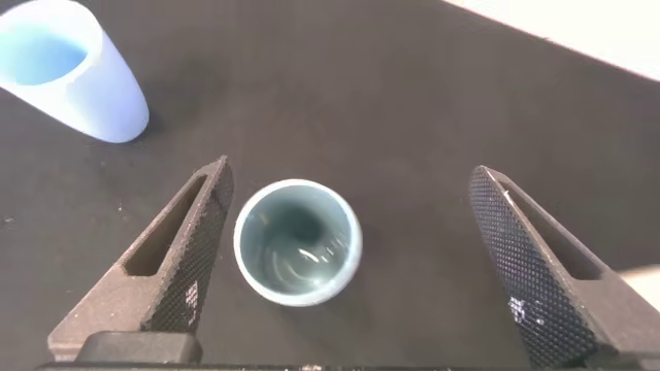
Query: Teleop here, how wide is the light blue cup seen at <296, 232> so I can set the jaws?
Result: about 7.4 cm
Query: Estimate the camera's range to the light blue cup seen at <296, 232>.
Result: about 28.6 cm
